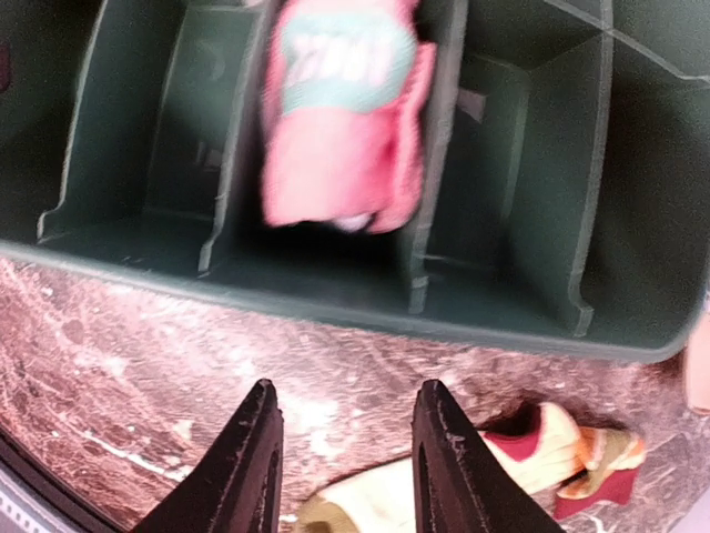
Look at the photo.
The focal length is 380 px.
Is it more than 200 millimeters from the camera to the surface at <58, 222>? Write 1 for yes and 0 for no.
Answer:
0
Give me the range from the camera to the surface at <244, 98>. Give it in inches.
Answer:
That's 4.0 inches.
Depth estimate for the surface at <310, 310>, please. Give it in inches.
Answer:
Roughly 3.7 inches from the viewpoint.
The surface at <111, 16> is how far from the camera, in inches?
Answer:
About 4.0 inches from the camera.
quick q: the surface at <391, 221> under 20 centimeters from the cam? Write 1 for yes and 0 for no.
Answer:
1
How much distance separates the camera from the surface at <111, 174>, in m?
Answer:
Looks like 0.131 meters.
